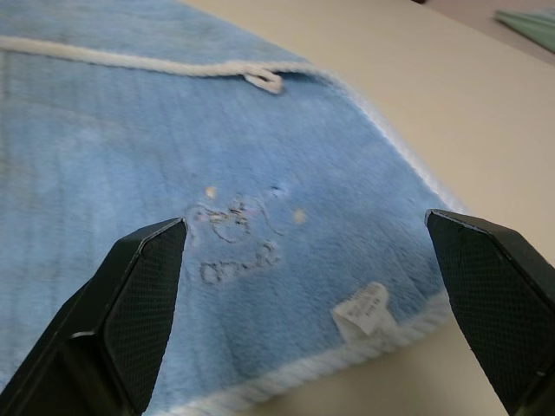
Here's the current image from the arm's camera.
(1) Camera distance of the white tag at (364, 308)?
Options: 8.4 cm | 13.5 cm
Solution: 13.5 cm
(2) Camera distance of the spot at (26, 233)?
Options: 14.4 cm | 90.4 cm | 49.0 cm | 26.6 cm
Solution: 14.4 cm
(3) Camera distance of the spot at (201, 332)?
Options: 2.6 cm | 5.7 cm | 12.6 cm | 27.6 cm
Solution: 12.6 cm
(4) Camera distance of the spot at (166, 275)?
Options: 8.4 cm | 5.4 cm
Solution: 8.4 cm
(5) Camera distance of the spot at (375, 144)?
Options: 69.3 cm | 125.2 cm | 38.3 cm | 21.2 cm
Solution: 21.2 cm
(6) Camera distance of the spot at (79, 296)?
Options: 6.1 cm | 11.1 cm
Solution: 6.1 cm
